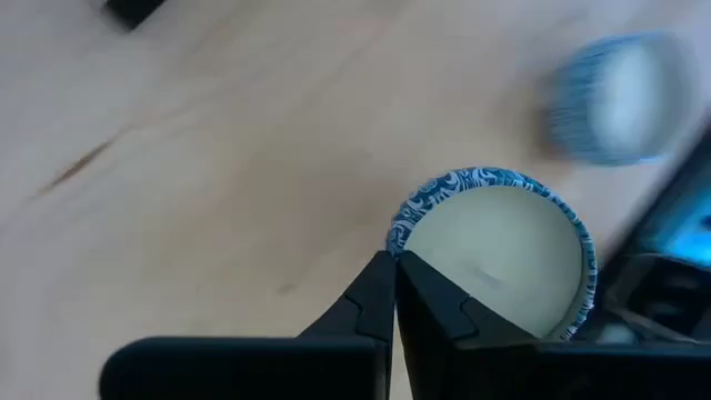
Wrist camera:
Taking the spot at pixel (89, 96) as the reference, how far behind it is the spot at pixel (200, 312) in depth? I need it in millimetres. Just the number. 21
I want to know how far the spot at pixel (28, 113) is from the spot at pixel (434, 188). I need it in millimetres. Just the number. 136
please estimate depth for the spot at pixel (213, 79)
I need it in millimetres. Just the number. 135
